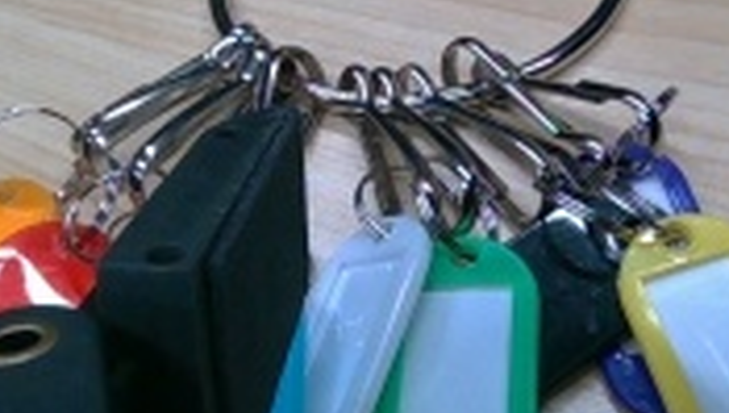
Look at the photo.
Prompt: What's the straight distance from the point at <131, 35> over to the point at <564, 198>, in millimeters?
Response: approximately 98 millimeters

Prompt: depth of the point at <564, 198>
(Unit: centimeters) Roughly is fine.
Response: approximately 13 centimeters

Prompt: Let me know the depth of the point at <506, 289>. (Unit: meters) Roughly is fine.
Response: approximately 0.12 meters

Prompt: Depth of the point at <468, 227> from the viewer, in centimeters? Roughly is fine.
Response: approximately 13 centimeters

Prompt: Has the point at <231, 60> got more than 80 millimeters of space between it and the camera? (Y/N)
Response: Y

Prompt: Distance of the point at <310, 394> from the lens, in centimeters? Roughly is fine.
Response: approximately 12 centimeters

